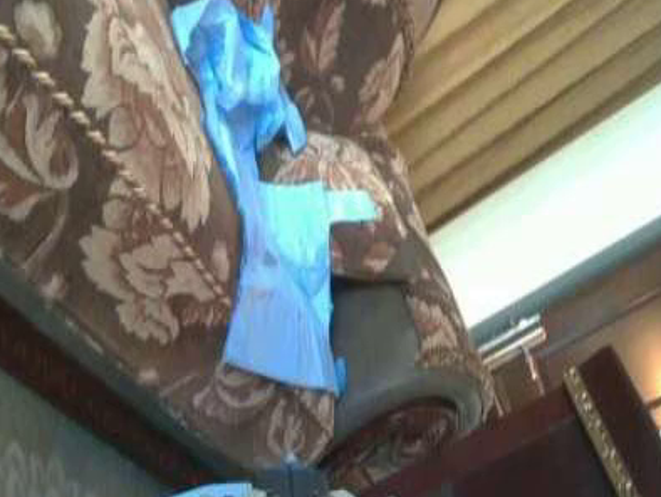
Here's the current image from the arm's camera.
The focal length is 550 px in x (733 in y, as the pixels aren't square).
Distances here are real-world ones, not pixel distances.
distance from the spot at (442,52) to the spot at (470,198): 0.80 m
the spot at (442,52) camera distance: 2.68 m
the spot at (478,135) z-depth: 3.00 m
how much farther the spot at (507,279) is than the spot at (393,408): 1.16 m
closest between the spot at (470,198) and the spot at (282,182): the spot at (282,182)
